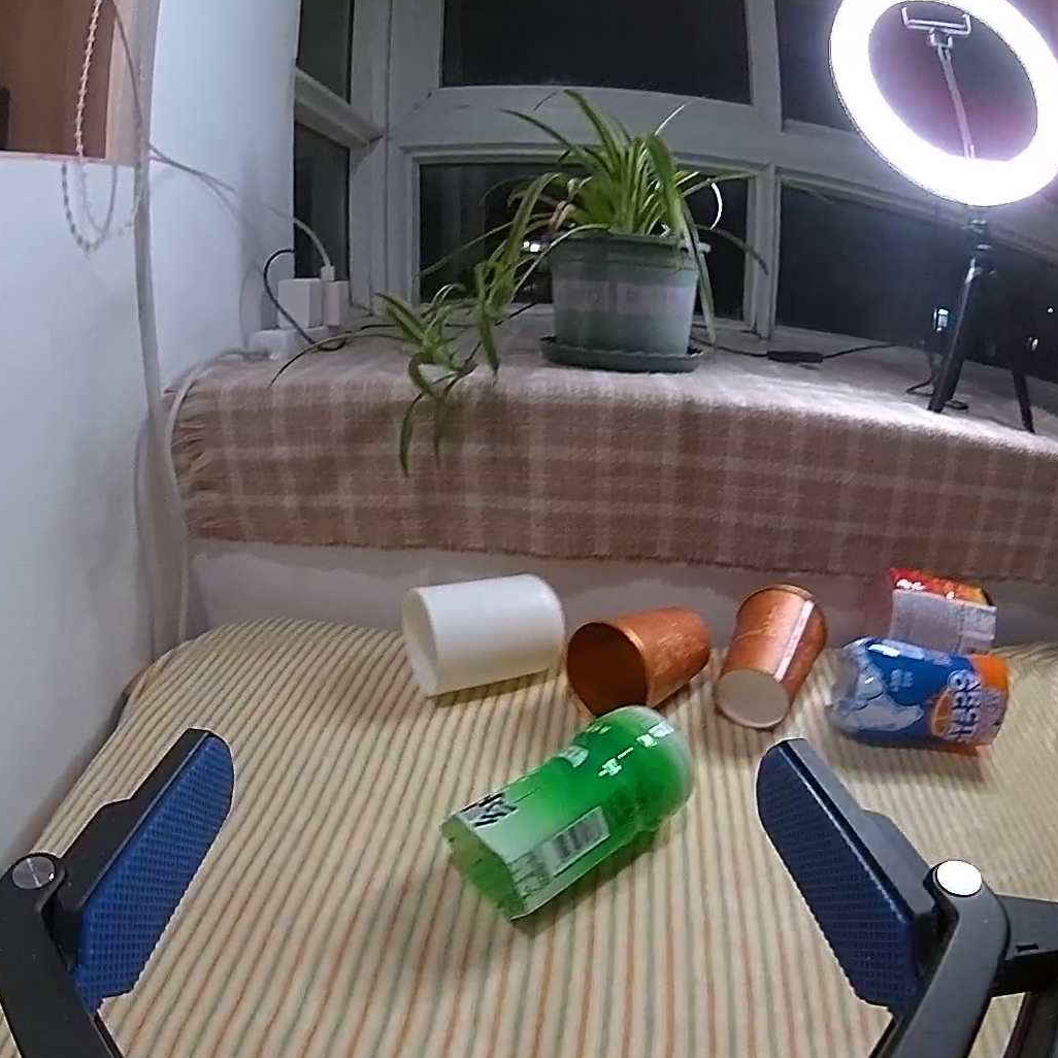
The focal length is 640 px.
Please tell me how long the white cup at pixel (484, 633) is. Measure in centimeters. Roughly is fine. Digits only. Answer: 12
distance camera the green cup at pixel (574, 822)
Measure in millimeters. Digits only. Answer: 267
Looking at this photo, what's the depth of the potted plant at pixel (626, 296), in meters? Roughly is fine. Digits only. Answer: 0.49
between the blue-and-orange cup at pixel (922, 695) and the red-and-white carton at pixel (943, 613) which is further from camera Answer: red-and-white carton
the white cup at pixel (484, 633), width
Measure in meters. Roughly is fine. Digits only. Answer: 0.07
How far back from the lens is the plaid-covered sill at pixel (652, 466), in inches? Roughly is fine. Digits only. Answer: 18
